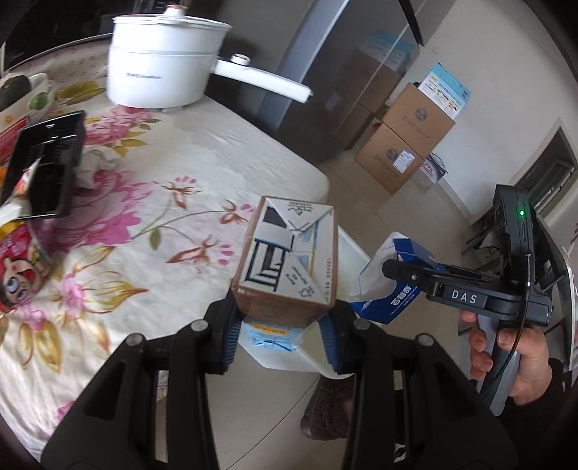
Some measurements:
**Question:** Distance from camera to the blue box at (394, 286): does it exceed 10 centimeters?
**Answer:** yes

**Question:** From this vantage point, how far off is the floral tablecloth at (145, 224)? (Unit: cm)
**Answer:** approximately 19.7 centimeters

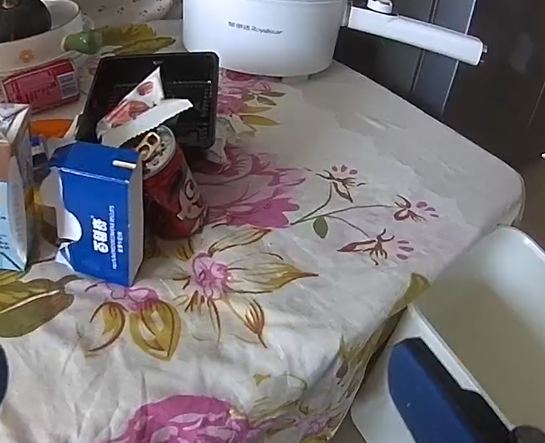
**Question:** Distance from camera to the white electric pot at (268, 1): does it exceed 90 centimeters?
**Answer:** no

**Question:** From this vantage point, how far off is the surface at (243, 37)? (Unit: cm)
**Answer:** approximately 51.8 centimeters

